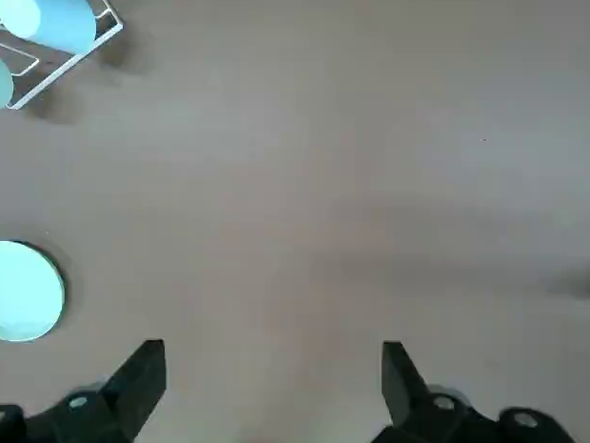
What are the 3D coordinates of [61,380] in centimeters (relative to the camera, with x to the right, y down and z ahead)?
(-44.2, 30.1, 68.8)

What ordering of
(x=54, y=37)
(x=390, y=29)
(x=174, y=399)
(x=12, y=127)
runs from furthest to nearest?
(x=174, y=399) > (x=12, y=127) > (x=390, y=29) > (x=54, y=37)

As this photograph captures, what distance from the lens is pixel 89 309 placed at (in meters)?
0.662

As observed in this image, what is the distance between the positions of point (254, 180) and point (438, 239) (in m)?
0.325

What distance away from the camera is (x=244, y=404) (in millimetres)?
686

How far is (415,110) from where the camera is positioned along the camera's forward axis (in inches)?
23.21

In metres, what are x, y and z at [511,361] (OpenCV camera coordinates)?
(0.391, 0.253, 0.656)

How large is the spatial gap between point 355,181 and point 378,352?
12.18 inches

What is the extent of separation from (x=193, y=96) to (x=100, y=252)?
0.316m

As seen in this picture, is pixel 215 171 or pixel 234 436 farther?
pixel 234 436

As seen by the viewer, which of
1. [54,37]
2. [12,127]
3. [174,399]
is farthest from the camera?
[174,399]

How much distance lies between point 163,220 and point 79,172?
0.528 feet

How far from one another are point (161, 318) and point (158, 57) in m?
0.443

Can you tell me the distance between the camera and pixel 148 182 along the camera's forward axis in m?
0.621

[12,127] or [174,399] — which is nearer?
[12,127]

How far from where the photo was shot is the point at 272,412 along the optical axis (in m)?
0.687

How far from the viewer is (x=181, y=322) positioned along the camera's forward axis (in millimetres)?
662

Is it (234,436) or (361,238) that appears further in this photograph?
(234,436)

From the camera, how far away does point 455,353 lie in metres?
0.657

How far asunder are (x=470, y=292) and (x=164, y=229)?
21.33 inches

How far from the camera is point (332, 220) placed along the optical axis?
0.623 meters

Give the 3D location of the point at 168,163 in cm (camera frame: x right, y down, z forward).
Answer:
(-21.0, -9.7, 61.5)

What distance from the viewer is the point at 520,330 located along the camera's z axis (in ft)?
2.119
